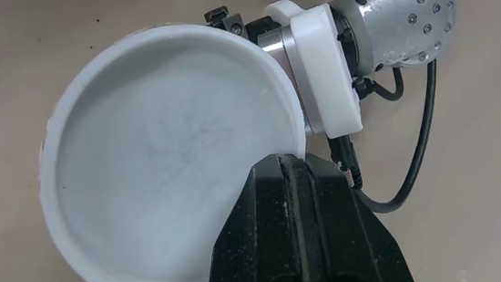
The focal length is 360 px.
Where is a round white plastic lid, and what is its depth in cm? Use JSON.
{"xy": [159, 130], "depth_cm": 10.1}
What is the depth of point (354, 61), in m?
0.191
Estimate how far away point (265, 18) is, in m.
0.180
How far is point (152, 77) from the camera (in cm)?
9.6
